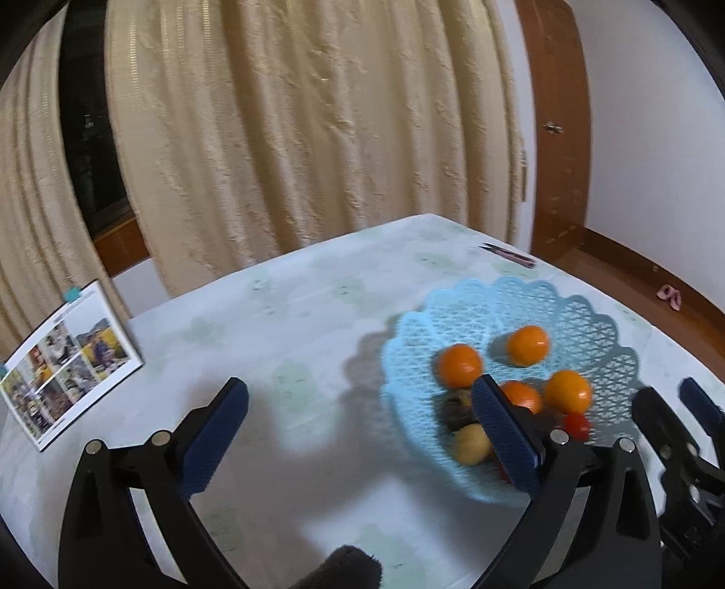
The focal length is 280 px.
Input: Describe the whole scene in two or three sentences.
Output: A pale, faintly patterned table stands in a room with beige curtains behind it and a brown door to the right. On the table are a light blue scalloped basket of round produce, a sheet or card of photos, and a dark, slim item near the far edge. Black gripper fingers with blue pads reach in from the bottom of the view.
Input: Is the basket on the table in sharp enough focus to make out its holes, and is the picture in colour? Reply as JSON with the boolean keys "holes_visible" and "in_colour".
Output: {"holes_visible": true, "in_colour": true}
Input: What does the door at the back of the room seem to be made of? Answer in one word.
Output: Wood
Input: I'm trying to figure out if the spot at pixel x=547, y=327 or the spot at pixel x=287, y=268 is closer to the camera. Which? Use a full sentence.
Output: Between the spot at pixel x=547, y=327 and the spot at pixel x=287, y=268, the one that comes first in depth is the spot at pixel x=547, y=327.
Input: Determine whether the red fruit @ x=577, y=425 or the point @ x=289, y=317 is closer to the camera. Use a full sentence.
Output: Between the red fruit @ x=577, y=425 and the point @ x=289, y=317, the lens is nearest to the red fruit.
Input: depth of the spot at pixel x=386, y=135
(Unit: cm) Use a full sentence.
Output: The distance between the lens and the spot at pixel x=386, y=135 is 68.5 cm.
